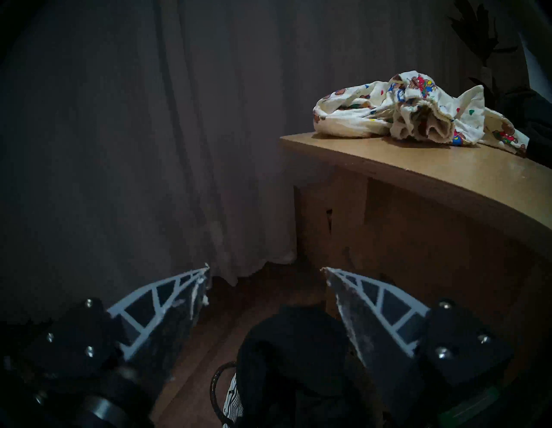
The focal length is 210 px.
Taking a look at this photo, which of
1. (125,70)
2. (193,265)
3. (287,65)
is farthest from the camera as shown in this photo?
(193,265)

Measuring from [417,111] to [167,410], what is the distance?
1006mm

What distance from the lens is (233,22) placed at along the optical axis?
0.698 metres

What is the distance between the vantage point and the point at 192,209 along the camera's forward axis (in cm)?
90.7

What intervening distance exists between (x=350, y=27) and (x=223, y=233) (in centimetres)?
114.2

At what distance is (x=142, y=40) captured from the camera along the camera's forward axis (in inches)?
23.49

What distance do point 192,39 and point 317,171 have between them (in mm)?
777

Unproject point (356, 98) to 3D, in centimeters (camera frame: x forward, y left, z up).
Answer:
(31.2, -13.3, 18.0)

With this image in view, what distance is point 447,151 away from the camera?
0.212 meters

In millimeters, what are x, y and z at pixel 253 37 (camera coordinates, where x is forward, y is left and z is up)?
(738, 72, 689)

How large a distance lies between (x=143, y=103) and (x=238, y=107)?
35.7 centimetres

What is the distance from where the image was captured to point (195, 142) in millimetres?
788

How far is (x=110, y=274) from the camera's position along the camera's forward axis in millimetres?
850

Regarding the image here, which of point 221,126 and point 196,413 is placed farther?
point 221,126

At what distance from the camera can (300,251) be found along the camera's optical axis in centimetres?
120.3

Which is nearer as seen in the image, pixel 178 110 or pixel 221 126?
pixel 178 110

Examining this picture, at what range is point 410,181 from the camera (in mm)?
165

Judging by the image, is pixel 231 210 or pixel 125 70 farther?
pixel 231 210

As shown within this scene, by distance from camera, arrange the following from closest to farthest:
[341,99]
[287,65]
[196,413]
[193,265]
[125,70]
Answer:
[341,99], [196,413], [125,70], [287,65], [193,265]

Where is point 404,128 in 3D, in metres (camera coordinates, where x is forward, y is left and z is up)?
(0.256, -0.175, 0.112)

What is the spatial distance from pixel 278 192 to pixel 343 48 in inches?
29.31

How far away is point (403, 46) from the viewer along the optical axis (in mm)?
933

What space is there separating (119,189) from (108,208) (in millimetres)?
98
